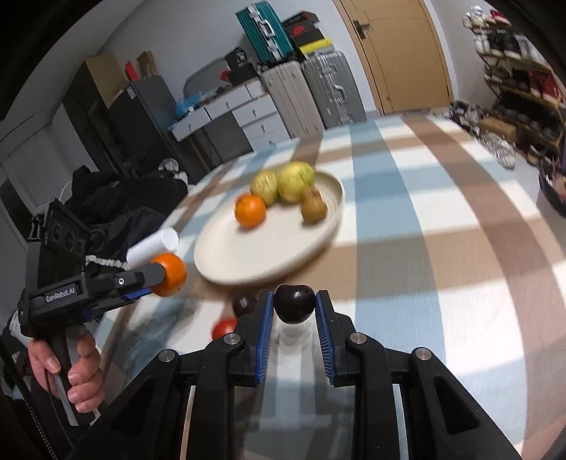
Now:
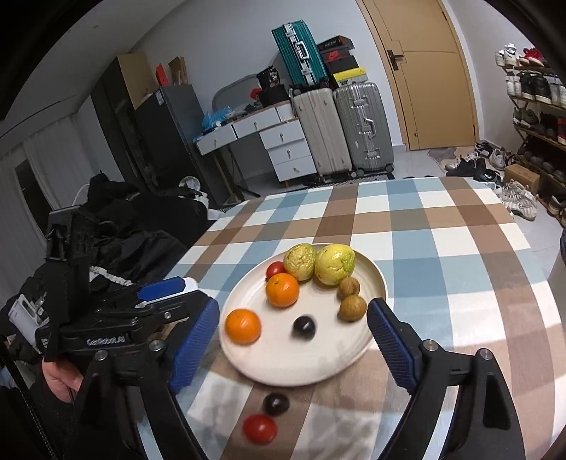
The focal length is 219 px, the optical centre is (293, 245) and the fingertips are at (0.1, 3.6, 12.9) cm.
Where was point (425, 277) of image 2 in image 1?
[386, 184]
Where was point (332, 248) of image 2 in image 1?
[291, 166]
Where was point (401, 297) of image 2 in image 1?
[363, 202]
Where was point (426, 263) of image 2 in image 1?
[386, 174]
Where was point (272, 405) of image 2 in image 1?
[240, 303]
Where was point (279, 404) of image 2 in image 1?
[247, 305]
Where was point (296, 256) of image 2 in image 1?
[260, 178]
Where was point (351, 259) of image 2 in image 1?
[310, 172]
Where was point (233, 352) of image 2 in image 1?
[205, 269]
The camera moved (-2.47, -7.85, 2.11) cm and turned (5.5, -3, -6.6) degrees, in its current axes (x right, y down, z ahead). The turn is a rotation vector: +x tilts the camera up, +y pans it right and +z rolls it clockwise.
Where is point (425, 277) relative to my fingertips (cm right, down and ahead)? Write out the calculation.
In image 1: (386, 184)
Lens distortion: too large to triangulate
Depth ≈ 22.9 cm
Right of the camera ≈ 16.1 cm
Down from the camera ≈ 3.9 cm
Offset = (right, down, depth) − fingertips = (16.1, 3.9, 22.9) − (0.1, 3.6, 12.9) = (16.0, 0.3, 10.0) cm
Would closing now pinch that exact spot? no
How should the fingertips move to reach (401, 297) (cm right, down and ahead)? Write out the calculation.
In image 1: (363, 202)
Lens distortion: too large to triangulate
Depth ≈ 22.3 cm
Right of the camera ≈ 12.3 cm
Down from the camera ≈ 6.0 cm
Offset = (right, down, depth) − fingertips = (12.3, 6.0, 22.3) − (0.1, 3.6, 12.9) = (12.2, 2.4, 9.4) cm
Would closing now pinch that exact spot? no
